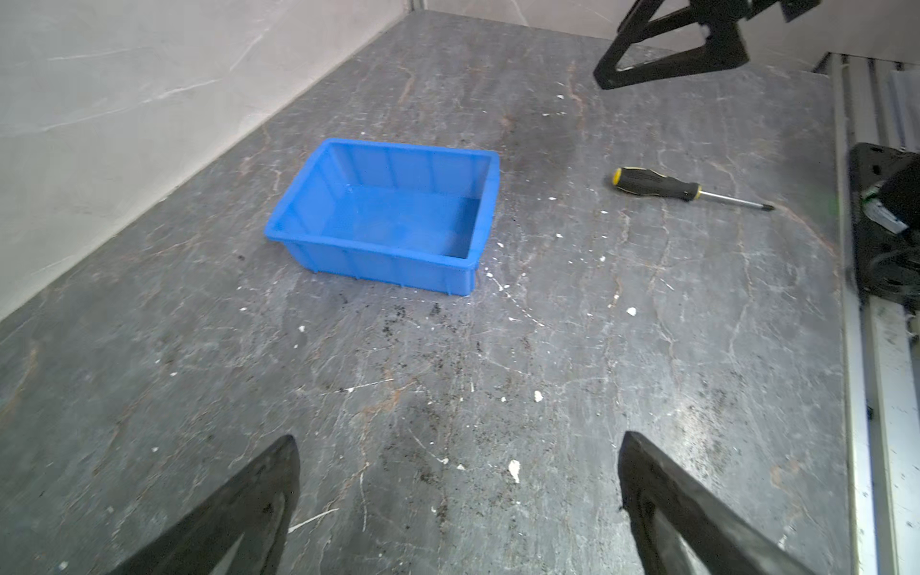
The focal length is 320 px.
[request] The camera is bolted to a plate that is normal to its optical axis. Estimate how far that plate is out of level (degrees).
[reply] 33 deg
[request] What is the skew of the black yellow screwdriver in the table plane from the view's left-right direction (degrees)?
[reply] 15 deg
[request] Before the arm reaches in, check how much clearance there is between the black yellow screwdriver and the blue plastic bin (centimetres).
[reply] 14 cm
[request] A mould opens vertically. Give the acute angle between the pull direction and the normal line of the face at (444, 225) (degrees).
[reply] 2 deg
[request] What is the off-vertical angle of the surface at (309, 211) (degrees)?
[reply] 2 deg
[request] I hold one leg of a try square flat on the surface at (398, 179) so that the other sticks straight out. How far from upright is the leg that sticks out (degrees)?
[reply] 89 deg
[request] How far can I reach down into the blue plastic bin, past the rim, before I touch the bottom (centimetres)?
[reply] 6 cm
